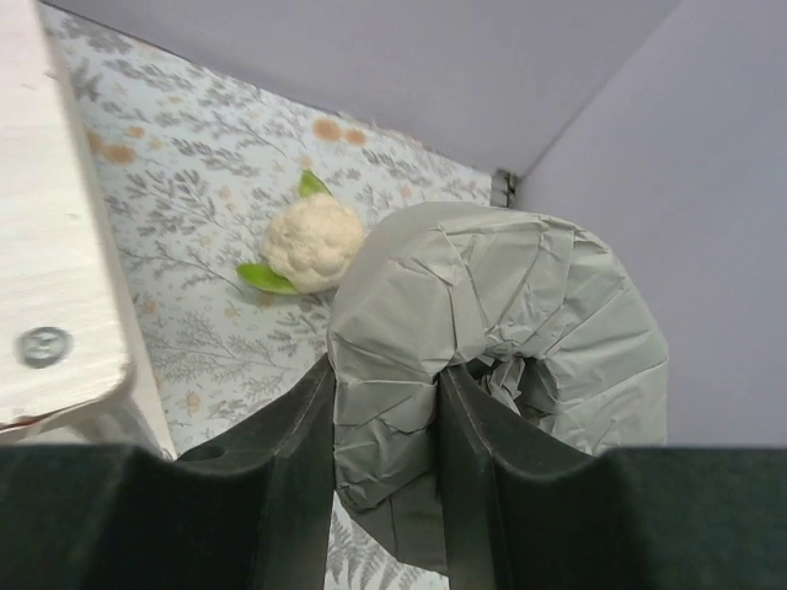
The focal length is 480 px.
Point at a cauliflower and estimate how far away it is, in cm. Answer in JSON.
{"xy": [312, 242], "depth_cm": 48.4}
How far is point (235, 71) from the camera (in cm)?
64.6
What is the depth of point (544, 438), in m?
0.08
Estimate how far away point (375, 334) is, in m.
0.12
